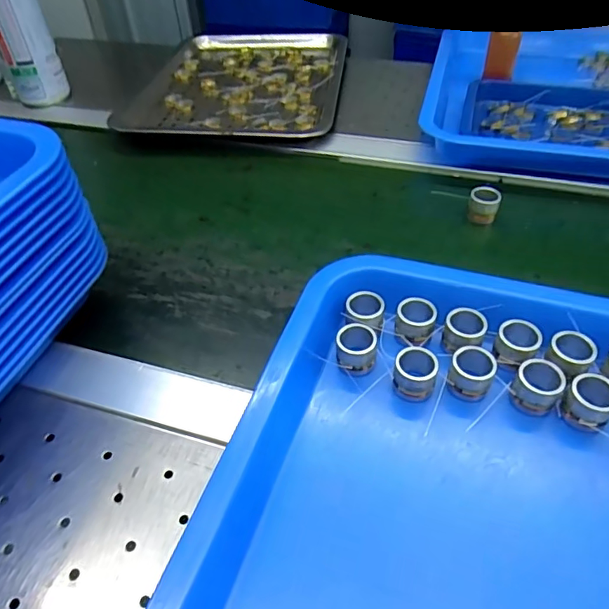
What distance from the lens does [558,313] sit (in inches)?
12.29

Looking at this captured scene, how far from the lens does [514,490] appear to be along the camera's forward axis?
263 millimetres

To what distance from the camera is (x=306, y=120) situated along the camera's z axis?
56.9cm

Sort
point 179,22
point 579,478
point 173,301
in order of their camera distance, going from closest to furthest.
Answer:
1. point 579,478
2. point 173,301
3. point 179,22

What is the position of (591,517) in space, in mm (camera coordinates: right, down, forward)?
(145, 107, 253)

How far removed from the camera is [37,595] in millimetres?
241

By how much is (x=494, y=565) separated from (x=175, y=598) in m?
0.15

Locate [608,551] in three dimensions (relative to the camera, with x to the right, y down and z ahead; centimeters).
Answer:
(14.7, 11.9, 24.2)

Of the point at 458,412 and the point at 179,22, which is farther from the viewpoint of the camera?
the point at 179,22

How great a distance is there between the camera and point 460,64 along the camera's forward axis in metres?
0.66

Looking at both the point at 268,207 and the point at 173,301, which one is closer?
the point at 173,301

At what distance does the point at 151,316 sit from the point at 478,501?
249 mm

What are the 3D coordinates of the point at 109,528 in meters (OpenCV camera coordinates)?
(-0.102, 0.117, 0.262)

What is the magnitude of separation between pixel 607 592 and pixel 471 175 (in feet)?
1.23

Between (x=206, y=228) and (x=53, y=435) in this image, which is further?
(x=206, y=228)

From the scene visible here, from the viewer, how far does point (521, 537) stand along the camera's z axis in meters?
0.25

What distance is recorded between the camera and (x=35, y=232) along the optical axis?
29.1 cm

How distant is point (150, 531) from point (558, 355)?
0.824ft

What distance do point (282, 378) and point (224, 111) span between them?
1.379ft

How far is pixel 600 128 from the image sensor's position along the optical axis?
53.2 cm

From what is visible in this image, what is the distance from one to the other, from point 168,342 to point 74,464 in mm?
101

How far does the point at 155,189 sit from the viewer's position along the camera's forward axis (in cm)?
49.2

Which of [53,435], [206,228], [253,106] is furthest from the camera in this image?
[253,106]
